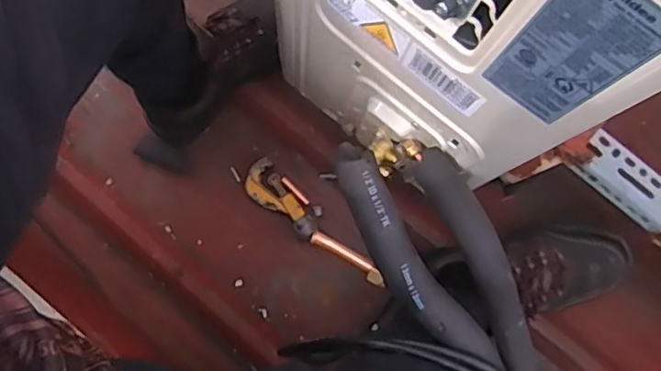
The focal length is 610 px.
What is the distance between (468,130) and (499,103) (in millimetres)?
78

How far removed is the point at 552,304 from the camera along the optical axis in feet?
2.550

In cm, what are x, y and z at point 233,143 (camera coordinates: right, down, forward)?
(-14.4, -6.2, 90.5)

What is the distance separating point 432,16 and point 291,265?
0.543 meters

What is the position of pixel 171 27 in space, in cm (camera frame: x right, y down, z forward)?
(-16.4, -16.3, 62.9)

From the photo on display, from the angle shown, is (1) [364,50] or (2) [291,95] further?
(2) [291,95]

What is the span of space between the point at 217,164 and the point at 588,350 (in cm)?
59.0

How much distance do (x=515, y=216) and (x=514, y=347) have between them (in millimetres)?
363

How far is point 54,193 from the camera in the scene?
0.900m

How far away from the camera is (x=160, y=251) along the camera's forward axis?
0.858 metres

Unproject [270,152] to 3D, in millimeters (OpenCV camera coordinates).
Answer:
(-89, -48, 907)

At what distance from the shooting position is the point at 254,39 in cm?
84.2

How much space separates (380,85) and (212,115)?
418 millimetres

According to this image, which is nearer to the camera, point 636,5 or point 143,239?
point 636,5

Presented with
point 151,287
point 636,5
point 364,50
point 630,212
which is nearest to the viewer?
point 636,5

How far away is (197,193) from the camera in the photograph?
0.893 m

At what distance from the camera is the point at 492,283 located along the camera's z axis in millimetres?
545

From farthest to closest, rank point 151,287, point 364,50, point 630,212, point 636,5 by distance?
point 151,287 > point 630,212 > point 364,50 > point 636,5

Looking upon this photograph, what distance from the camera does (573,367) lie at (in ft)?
2.765

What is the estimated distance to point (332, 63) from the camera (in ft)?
1.895

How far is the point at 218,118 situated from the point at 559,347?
1.923 feet

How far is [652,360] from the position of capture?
0.847 metres

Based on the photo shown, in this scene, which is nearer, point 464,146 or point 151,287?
point 464,146
